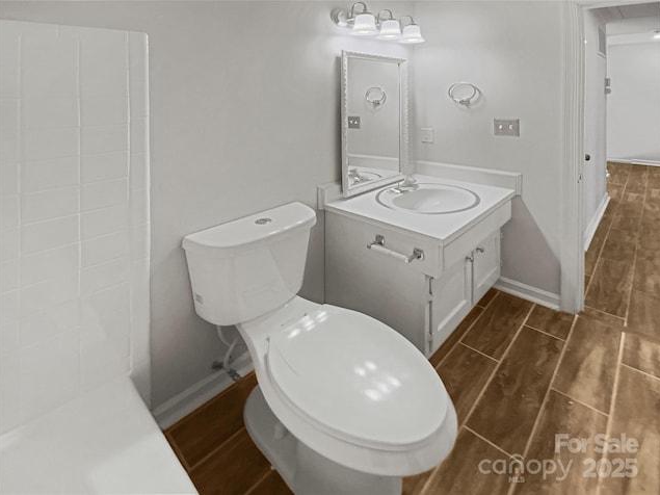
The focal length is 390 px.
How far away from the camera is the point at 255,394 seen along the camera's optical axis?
165cm

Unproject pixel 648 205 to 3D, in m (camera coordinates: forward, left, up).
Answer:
(4.08, -3.32, 0.44)

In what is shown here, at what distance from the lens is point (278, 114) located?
5.34 feet

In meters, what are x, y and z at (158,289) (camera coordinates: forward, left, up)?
(1.39, 0.61, -0.15)

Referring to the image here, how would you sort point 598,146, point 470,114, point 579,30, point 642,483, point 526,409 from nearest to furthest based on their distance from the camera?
point 642,483, point 526,409, point 579,30, point 470,114, point 598,146

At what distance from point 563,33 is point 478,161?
0.72m

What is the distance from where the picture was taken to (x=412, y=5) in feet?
7.53

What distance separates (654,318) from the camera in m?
2.14

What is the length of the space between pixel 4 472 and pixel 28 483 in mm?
79

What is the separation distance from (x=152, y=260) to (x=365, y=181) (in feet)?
3.92

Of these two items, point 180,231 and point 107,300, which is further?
point 180,231

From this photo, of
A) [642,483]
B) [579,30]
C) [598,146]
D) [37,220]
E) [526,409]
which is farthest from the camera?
[598,146]

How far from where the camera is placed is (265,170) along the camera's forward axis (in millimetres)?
1629

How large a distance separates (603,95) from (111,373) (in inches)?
169

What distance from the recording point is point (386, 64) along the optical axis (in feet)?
6.99

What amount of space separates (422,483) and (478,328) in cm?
103

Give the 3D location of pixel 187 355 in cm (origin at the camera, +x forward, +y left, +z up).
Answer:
(155, 57, -43)

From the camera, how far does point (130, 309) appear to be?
1.20m

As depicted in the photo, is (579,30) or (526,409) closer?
(526,409)

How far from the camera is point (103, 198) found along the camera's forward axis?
1090mm

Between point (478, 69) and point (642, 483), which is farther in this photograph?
point (478, 69)

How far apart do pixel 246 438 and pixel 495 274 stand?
1636mm

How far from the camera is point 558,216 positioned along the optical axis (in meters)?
2.11
